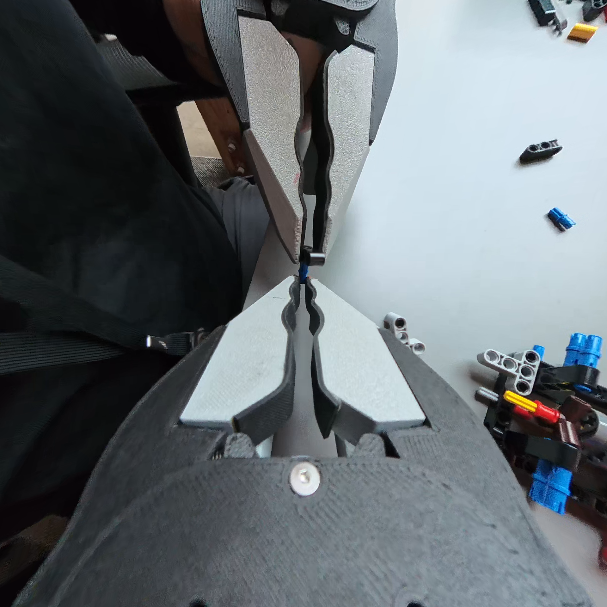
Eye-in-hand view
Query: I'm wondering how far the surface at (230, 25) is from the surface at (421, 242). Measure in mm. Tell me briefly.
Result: About 146 mm.
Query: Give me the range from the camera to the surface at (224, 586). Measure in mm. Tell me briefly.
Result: Estimated at 38 mm.
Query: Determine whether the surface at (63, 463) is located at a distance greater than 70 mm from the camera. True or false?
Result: True
